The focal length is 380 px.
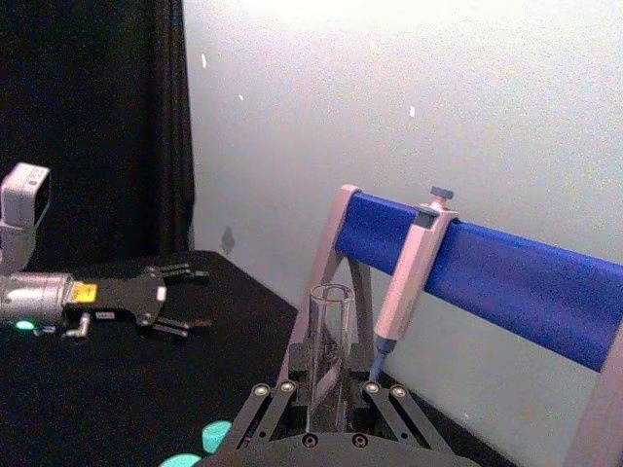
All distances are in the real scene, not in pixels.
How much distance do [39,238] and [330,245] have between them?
2.548ft

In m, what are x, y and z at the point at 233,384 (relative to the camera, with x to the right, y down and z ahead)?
(-0.099, 0.197, 0.497)

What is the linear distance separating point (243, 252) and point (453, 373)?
0.523 metres

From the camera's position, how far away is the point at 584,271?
24.9cm

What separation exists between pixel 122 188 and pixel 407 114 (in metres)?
0.765

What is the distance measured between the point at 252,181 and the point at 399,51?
40.7 centimetres

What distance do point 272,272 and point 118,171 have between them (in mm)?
491

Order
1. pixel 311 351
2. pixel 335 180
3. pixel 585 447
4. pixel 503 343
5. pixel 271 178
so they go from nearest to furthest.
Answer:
pixel 311 351 → pixel 585 447 → pixel 503 343 → pixel 335 180 → pixel 271 178

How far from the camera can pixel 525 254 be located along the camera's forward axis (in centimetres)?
28.0

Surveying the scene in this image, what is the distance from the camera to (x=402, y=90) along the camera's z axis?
0.478 meters

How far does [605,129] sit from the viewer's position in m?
0.322

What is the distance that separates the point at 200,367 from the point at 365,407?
447 mm

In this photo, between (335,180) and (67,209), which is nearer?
(335,180)

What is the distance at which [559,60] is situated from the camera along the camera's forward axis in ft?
1.125

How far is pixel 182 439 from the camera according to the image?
407 millimetres

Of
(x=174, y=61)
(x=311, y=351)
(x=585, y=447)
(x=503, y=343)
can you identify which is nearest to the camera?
(x=311, y=351)

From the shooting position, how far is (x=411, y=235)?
31.7 cm

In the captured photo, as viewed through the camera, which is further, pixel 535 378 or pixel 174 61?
pixel 174 61

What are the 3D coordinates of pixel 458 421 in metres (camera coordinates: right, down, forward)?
(0.185, 0.232, 0.468)

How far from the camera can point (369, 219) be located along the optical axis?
1.304 ft

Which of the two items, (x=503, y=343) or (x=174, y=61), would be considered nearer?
(x=503, y=343)

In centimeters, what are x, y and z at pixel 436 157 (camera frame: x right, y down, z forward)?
(15.1, -9.1, 45.3)

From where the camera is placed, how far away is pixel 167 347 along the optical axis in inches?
22.14
